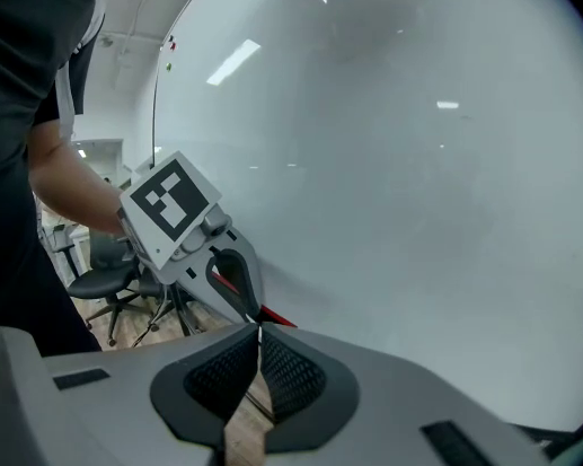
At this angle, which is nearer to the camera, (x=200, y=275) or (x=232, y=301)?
(x=200, y=275)

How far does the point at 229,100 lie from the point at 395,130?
9.05 inches

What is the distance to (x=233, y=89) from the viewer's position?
7.92 inches

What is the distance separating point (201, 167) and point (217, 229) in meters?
0.210

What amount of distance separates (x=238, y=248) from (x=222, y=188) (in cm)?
12.1

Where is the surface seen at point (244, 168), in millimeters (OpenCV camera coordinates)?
(-63, -89, 219)

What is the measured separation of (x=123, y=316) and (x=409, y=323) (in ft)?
6.767

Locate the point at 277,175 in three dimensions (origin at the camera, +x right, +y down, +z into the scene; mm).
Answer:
(-14, -65, 188)

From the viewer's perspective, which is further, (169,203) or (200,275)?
(200,275)

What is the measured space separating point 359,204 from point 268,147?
4.75 inches

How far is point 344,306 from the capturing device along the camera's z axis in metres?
0.168

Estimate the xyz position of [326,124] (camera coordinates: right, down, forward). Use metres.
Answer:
(0.034, -0.099, 0.144)

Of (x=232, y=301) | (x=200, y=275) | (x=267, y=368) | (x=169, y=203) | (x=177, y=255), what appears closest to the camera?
(x=267, y=368)

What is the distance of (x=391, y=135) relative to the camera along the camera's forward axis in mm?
116

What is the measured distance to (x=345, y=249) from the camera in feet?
0.521

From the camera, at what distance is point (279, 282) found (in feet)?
0.724

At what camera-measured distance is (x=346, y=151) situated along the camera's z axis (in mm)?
140

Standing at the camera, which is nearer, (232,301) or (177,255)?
(177,255)

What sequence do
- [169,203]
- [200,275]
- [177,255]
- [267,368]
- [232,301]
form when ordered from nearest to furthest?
[267,368] < [169,203] < [177,255] < [200,275] < [232,301]

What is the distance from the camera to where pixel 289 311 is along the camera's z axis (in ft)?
0.717

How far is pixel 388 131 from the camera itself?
0.116 meters

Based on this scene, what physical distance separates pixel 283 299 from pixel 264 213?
4.64 inches

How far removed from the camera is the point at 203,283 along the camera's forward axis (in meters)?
0.159
